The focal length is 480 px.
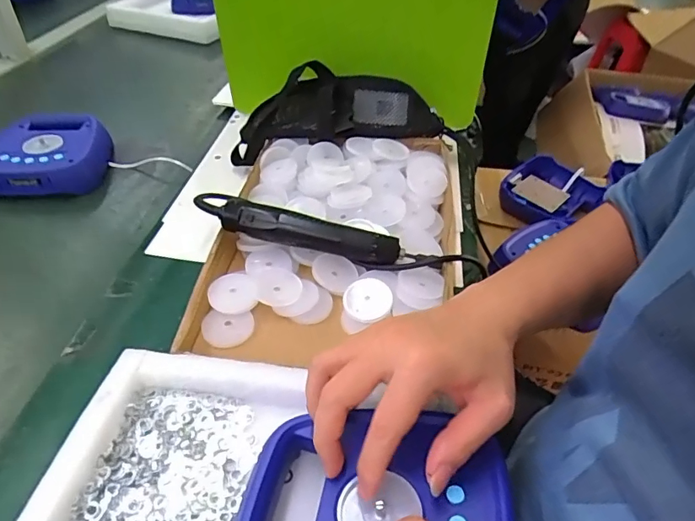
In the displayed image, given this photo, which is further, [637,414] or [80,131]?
[80,131]

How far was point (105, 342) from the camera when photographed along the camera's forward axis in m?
0.47

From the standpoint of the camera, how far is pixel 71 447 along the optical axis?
35.2 cm

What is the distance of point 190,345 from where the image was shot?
466 millimetres

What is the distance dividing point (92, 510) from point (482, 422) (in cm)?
27.2

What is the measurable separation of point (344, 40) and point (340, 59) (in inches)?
1.78

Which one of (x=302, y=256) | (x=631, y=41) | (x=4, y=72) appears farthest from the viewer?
(x=631, y=41)

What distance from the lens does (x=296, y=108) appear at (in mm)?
669

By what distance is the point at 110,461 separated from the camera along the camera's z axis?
1.174ft

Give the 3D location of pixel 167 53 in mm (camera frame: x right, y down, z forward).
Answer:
(-403, -463, 1065)

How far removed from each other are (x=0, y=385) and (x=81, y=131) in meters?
0.39

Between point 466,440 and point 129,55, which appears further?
point 129,55

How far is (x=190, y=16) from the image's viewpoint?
1.10 m

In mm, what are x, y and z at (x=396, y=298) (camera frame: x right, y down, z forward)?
(51, 39, 490)

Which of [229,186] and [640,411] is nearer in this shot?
[640,411]

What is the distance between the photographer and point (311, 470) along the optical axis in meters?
0.35

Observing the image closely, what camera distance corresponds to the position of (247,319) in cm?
48.5

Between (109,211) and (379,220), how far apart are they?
360mm

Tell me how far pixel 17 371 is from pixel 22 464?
0.10 m

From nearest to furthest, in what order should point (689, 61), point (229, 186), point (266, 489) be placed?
point (266, 489) < point (229, 186) < point (689, 61)

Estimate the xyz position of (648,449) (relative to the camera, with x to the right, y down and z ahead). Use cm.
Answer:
(15.9, 10.0, 25.2)

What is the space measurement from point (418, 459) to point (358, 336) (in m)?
0.09

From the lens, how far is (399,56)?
0.62 meters
